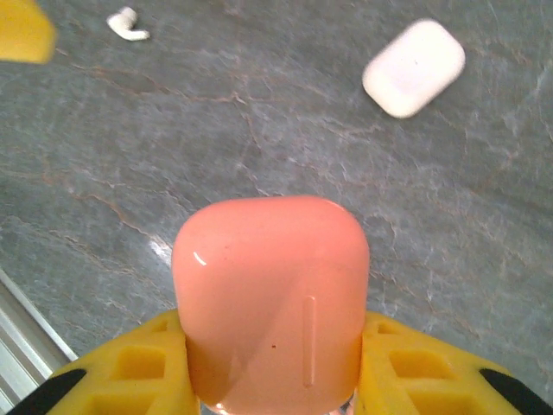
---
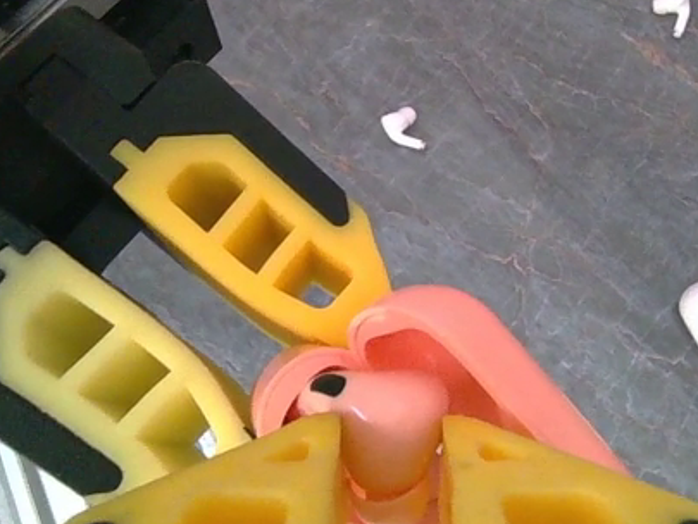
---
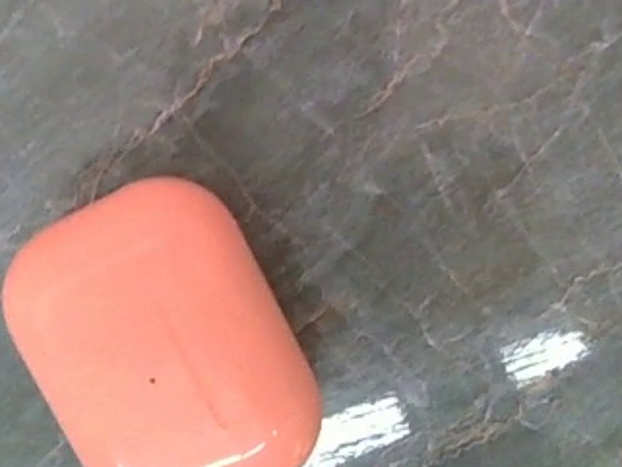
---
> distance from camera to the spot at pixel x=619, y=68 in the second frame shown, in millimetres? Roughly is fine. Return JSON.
{"answer_mm": 408}
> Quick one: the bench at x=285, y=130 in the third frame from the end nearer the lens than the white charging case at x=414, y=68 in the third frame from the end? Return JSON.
{"answer": false}
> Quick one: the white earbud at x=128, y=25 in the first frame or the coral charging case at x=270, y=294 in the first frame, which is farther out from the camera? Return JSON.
{"answer": "white earbud"}
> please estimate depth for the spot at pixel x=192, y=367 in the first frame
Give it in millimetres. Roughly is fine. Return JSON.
{"answer_mm": 73}
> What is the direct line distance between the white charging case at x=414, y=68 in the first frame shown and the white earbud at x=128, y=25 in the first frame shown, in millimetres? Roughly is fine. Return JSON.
{"answer_mm": 222}
